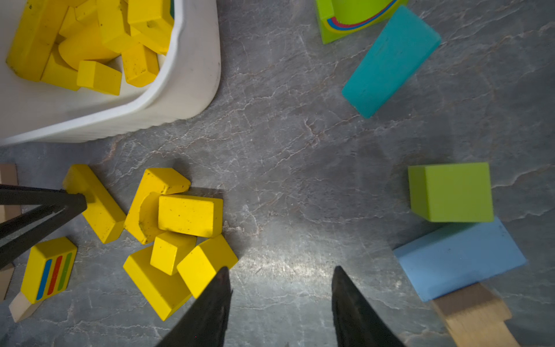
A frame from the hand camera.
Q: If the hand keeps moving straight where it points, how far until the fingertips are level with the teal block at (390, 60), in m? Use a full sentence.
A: The teal block at (390, 60) lies ahead of the gripper tips, along the gripper axis, by 0.073 m.
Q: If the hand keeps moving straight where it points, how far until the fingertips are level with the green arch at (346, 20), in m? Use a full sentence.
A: The green arch at (346, 20) lies ahead of the gripper tips, along the gripper axis, by 0.104 m.
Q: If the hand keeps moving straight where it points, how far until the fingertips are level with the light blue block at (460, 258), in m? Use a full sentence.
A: The light blue block at (460, 258) lies ahead of the gripper tips, along the gripper axis, by 0.022 m.
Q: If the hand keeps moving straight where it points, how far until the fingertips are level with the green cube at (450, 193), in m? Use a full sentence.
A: The green cube at (450, 193) lies ahead of the gripper tips, along the gripper axis, by 0.029 m.
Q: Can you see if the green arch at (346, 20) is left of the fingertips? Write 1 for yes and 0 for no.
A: 0
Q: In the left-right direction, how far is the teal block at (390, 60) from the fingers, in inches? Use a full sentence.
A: Compared with the fingertips, the teal block at (390, 60) sits off to the side by 2.7 in right.
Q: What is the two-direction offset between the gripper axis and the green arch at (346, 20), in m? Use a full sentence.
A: To line the gripper up with the green arch at (346, 20) in its own frame, it should move 0.046 m right and 0.114 m up.
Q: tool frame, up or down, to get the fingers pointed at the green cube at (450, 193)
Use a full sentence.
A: For pointing at the green cube at (450, 193), the required vertical shift in gripper coordinates is up.
